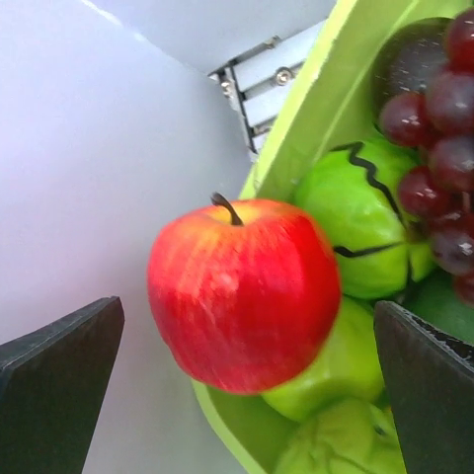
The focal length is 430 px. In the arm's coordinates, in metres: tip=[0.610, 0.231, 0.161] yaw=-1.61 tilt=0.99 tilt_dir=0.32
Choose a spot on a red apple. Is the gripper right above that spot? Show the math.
Red apple: at (243, 285)
Going straight down, the gripper lands at: (246, 310)
Offset right in the picture ≈ 0.004 m
Offset up in the picture ≈ 0.009 m
Picture right, in the arm's axes = (cos(yaw), sin(yaw)) = (cos(-1.61), sin(-1.61)) = (-0.039, -0.999)
Picture up, in the arm's axes = (-sin(yaw), cos(yaw)) = (0.999, -0.039)
Move = offset right × picture right + offset up × picture up = 0.004 × (-0.039, -0.999) + 0.009 × (0.999, -0.039) = (0.009, -0.004) m
Target = tip + move = (0.610, 0.231) + (0.009, -0.004) = (0.619, 0.227) m
Length of the move = √(0.009² + (-0.004)²) = 0.010 m
Lined up (within 0.02 m)? 0.010 < 0.02, so yes
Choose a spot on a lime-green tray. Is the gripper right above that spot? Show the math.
Lime-green tray: at (325, 118)
Going straight down, the gripper lands at: (246, 310)
Offset right in the picture ≈ 0.002 m
Offset up in the picture ≈ 0.091 m
Picture right, in the arm's axes = (cos(yaw), sin(yaw)) = (cos(-1.61), sin(-1.61)) = (-0.039, -0.999)
Picture up, in the arm's axes = (-sin(yaw), cos(yaw)) = (0.999, -0.039)
Move = offset right × picture right + offset up × picture up = 0.002 × (-0.039, -0.999) + 0.091 × (0.999, -0.039) = (0.091, -0.006) m
Target = tip + move = (0.610, 0.231) + (0.091, -0.006) = (0.701, 0.225) m
Length of the move = √(0.091² + (-0.006)²) = 0.091 m
Lined up (within 0.02 m)? 0.091 ≥ 0.02, so no
